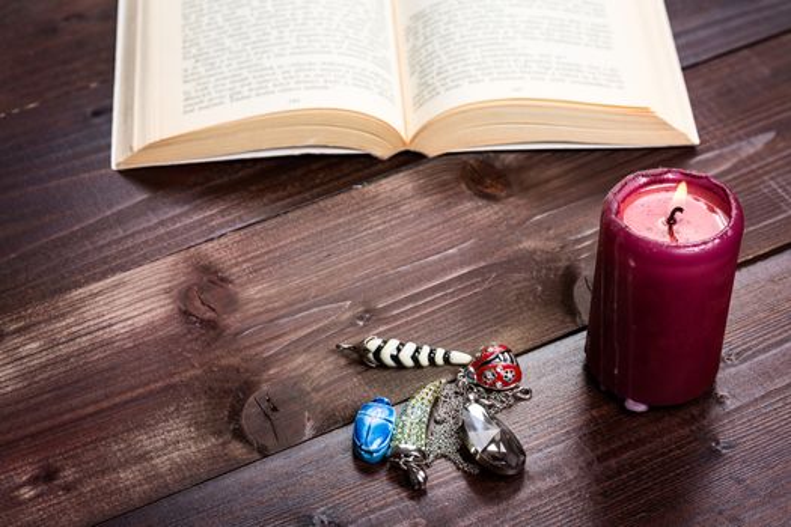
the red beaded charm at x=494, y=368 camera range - 78.8 centimetres
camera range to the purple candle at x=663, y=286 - 73.3 centimetres
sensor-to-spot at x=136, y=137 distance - 91.3 centimetres
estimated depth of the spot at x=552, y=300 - 83.8 centimetres
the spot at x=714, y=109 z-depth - 92.6 centimetres
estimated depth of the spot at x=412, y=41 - 94.0 centimetres
